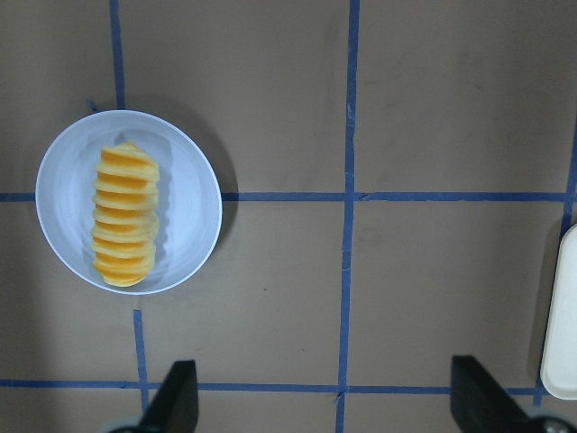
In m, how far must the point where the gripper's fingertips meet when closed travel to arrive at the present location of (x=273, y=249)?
0.317

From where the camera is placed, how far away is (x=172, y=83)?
1.433ft

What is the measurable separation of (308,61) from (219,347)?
0.344 metres

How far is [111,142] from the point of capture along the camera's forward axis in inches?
17.69

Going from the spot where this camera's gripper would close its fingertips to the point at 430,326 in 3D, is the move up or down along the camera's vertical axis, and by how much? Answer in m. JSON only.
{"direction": "down", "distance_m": 0.072}

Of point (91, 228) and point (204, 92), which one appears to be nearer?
point (204, 92)

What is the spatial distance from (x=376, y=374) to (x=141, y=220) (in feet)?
1.076

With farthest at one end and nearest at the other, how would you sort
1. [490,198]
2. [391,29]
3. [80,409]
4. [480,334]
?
[80,409] → [480,334] → [490,198] → [391,29]

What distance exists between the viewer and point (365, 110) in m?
0.436

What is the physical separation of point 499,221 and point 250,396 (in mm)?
362

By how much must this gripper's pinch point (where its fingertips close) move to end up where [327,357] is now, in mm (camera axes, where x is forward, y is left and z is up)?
(343, -30, -114)

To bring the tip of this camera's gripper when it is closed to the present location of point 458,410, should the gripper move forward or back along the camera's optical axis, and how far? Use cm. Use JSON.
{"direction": "back", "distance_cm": 2.0}

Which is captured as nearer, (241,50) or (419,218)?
(241,50)

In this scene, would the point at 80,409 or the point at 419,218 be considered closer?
the point at 419,218

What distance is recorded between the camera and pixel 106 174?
16.35 inches

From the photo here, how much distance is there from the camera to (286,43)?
1.389 feet

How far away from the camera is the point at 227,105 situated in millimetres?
440

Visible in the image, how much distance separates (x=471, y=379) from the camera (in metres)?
0.129

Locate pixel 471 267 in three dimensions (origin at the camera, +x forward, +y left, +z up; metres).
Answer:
(0.472, -0.200, -0.061)

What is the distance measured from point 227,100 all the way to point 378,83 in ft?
0.517

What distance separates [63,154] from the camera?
44.1 cm

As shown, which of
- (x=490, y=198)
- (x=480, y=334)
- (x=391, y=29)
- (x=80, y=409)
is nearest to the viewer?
(x=391, y=29)

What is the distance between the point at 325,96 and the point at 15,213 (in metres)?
0.375

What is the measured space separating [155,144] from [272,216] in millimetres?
148

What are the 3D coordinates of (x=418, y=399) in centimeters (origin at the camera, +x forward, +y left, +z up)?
(51.2, -15.4, -22.8)

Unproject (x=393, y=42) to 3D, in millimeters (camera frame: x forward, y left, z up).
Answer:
(420, -100, 172)

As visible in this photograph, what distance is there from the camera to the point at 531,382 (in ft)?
1.647
